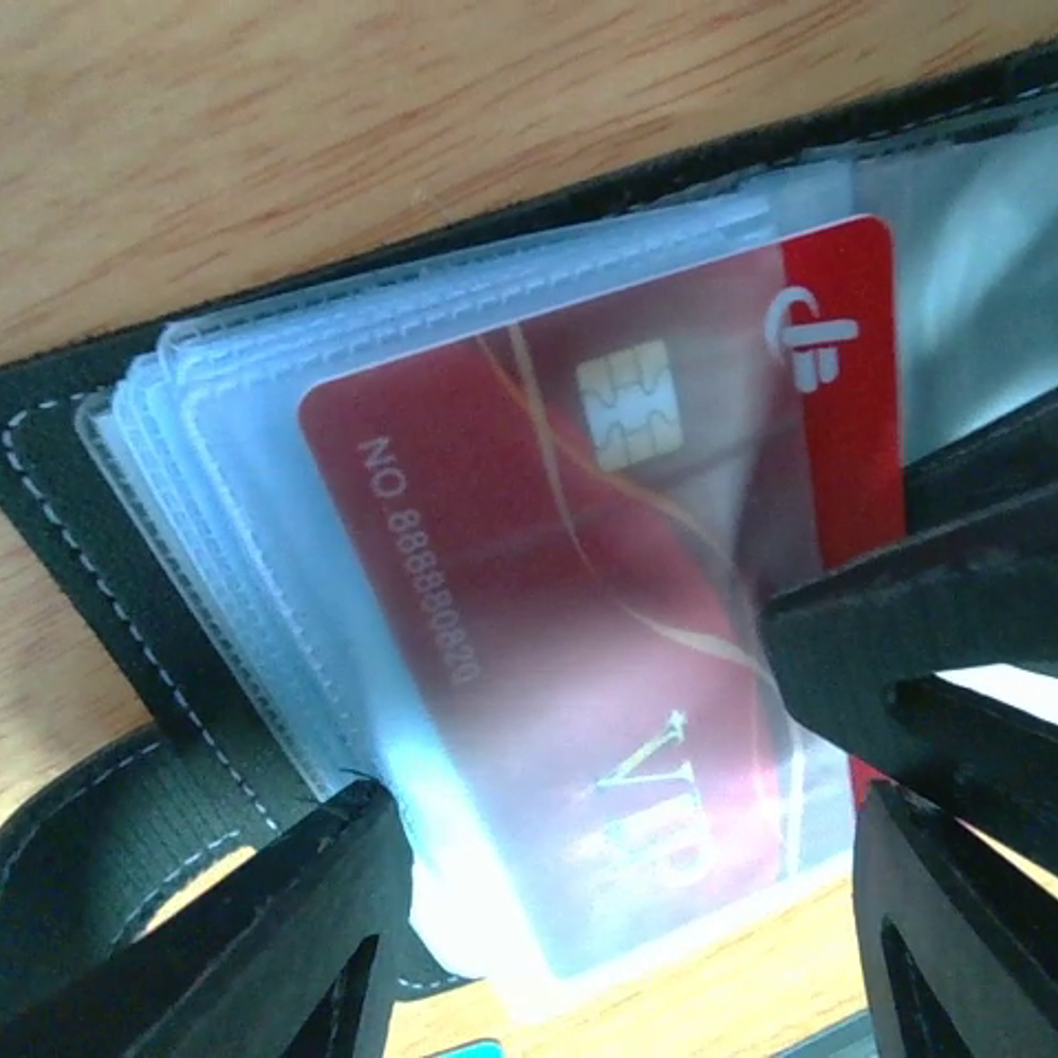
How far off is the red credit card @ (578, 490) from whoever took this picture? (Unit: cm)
The red credit card @ (578, 490) sits about 7.9 centimeters away.
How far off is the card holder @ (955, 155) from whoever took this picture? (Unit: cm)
The card holder @ (955, 155) sits about 8.2 centimeters away.
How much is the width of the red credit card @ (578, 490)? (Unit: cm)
Somewhere near 5.2 centimeters.
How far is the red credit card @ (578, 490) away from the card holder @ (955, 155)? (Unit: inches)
My estimate is 1.9 inches.
